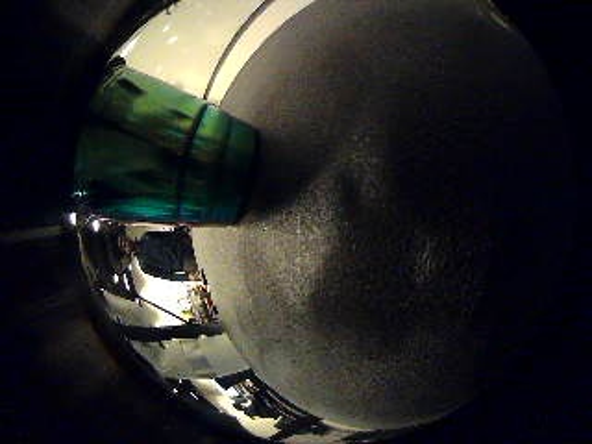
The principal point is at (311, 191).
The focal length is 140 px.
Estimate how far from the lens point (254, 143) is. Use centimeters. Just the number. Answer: 6.8
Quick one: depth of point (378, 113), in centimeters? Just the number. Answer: 3.4
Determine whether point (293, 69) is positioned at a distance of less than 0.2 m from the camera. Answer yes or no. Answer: yes
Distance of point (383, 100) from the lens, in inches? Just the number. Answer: 1.3
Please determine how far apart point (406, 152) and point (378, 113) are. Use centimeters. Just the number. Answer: 1.4
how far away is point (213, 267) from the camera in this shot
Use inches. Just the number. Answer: 4.3
